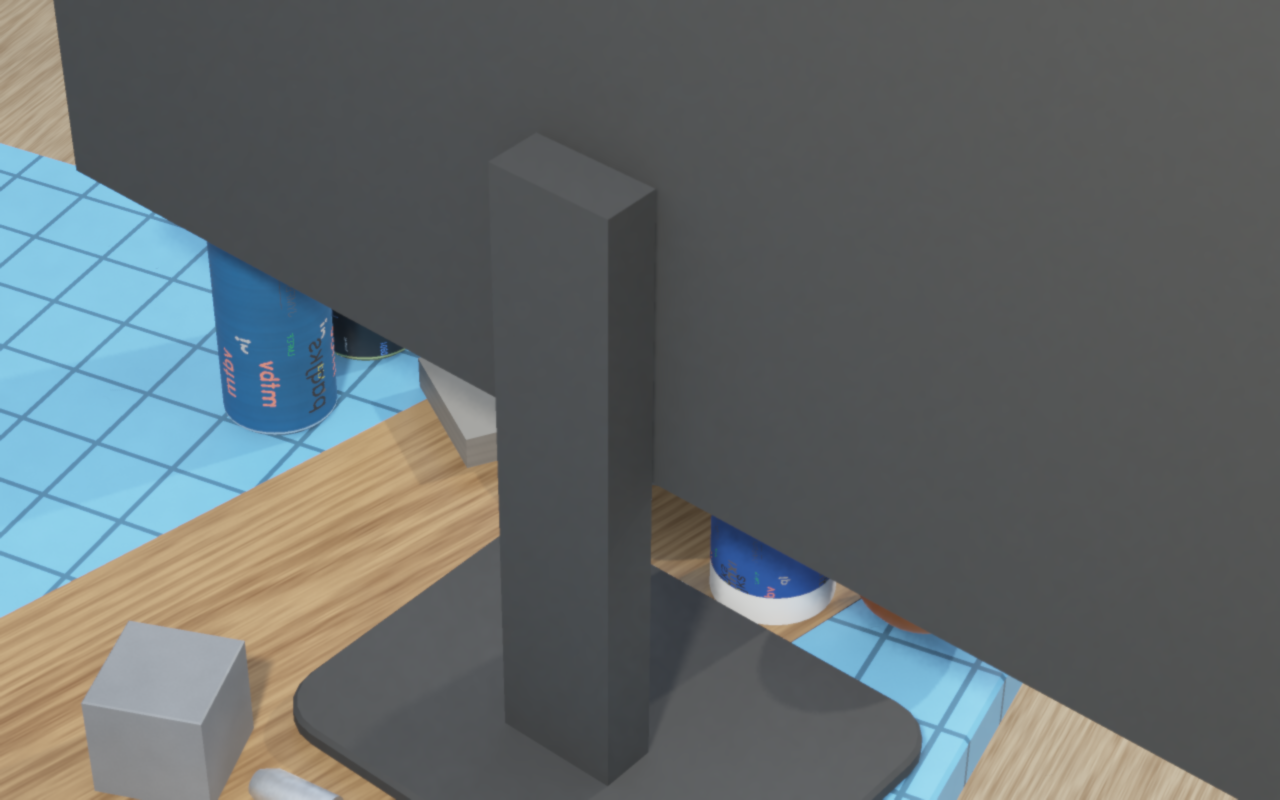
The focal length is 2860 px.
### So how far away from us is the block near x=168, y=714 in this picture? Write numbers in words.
One hundred ten centimetres.

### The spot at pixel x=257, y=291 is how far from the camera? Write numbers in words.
One hundred twenty-seven centimetres.

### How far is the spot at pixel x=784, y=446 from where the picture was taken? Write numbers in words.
One hundred centimetres.

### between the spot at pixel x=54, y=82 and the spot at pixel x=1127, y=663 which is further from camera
The spot at pixel x=54, y=82.

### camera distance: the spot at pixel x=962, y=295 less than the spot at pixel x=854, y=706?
Yes.

